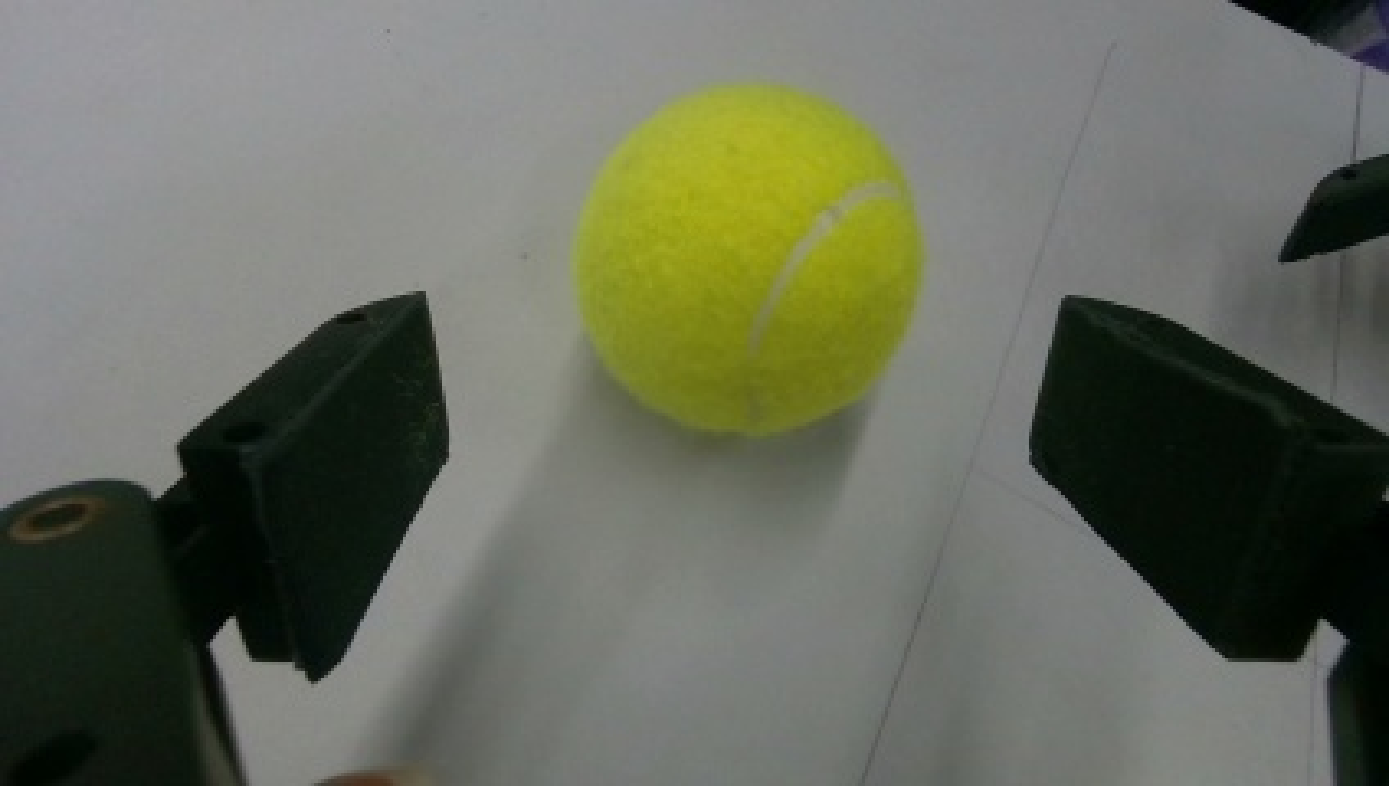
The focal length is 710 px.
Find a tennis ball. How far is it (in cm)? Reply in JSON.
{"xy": [748, 237], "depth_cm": 10.9}
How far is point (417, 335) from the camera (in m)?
0.091
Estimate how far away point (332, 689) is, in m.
0.125
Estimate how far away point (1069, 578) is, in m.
0.163
